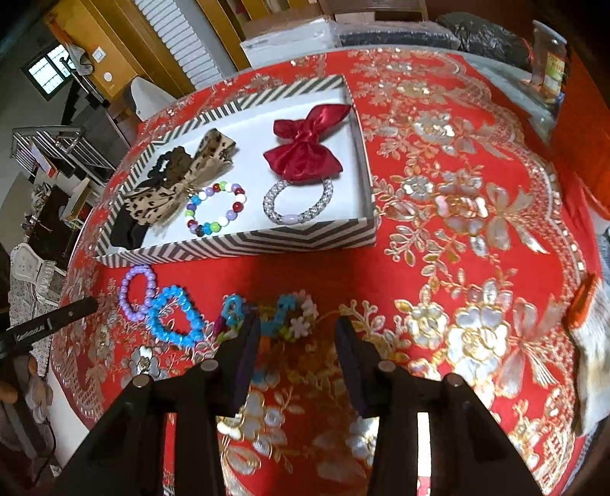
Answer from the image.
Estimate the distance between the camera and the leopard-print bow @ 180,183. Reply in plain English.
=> It's roughly 0.235 metres from the lens.
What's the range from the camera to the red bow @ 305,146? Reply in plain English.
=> I'd estimate 0.188 metres.
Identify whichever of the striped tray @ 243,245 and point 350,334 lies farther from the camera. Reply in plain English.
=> The striped tray @ 243,245 is deeper.
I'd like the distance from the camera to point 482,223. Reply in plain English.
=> That's 0.135 metres.
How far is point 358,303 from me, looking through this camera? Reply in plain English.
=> Maybe 0.145 metres.
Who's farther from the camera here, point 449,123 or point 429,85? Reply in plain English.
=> Point 429,85 is the farther one.
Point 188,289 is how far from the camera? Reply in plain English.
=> Close to 0.195 metres.
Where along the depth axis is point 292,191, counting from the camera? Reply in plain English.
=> 0.197 metres from the camera.
